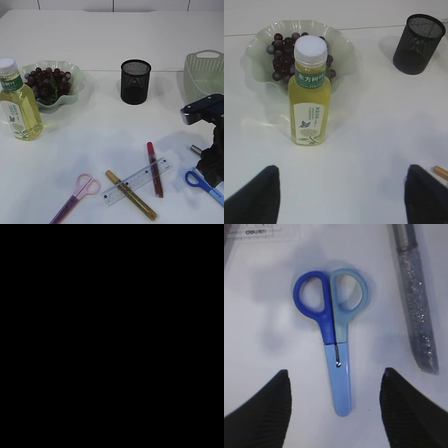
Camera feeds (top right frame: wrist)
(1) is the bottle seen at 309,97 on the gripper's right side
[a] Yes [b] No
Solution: [b] No
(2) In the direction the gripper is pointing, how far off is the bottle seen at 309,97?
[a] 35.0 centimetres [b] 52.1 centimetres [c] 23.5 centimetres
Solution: [c] 23.5 centimetres
